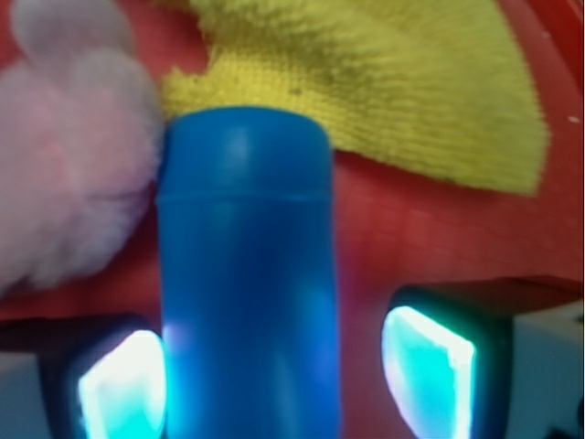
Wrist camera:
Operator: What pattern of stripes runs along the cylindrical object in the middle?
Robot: It has no stripes; the cylindrical object is plain blue.
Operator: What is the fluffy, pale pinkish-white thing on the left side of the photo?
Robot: It looks like a soft plush toy or a fuzzy pom-pom-like object.
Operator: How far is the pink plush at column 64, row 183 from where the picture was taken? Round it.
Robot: 4 centimeters.
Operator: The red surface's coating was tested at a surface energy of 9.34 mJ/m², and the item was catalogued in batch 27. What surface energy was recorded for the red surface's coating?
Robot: 9.34 mJ/m²
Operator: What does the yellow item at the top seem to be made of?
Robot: Woven or terry-like fabric
